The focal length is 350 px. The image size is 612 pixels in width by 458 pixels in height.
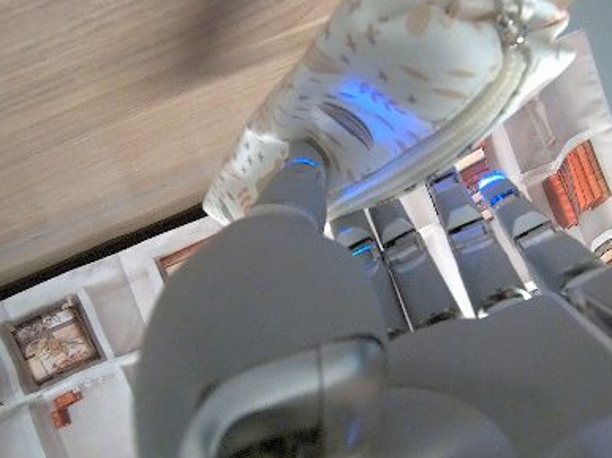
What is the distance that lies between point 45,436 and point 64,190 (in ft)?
2.051

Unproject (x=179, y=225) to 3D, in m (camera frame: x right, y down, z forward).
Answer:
(-0.246, -0.007, 0.747)

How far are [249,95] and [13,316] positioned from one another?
0.733m

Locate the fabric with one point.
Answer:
[385,73]

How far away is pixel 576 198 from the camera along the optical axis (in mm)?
639

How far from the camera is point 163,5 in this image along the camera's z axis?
18.7 centimetres

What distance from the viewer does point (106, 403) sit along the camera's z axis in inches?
30.45

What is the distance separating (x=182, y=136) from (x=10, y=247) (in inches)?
13.15

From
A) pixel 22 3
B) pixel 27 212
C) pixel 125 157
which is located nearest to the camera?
pixel 22 3

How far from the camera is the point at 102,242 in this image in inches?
29.03

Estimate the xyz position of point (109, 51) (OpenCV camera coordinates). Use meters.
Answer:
(-0.104, -0.088, 0.208)

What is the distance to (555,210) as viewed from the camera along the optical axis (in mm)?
626

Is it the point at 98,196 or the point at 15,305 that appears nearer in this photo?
the point at 98,196

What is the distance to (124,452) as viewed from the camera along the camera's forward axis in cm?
77.2

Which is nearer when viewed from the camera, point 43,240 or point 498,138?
point 43,240

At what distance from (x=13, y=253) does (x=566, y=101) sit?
985 mm

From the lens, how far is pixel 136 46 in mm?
211

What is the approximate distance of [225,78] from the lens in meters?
0.277
